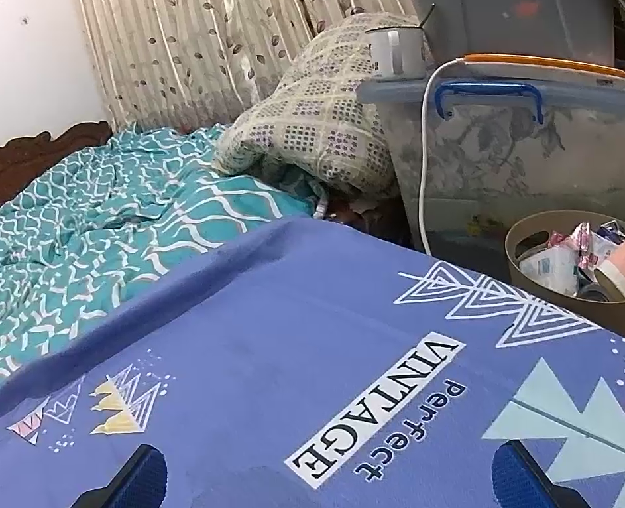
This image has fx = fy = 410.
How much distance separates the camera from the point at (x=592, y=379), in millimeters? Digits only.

239

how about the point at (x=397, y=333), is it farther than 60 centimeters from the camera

No

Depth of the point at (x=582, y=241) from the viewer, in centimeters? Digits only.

40.3

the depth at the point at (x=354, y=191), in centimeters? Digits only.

81.7

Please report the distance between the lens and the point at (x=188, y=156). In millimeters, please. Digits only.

1567

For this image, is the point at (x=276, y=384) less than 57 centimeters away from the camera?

Yes

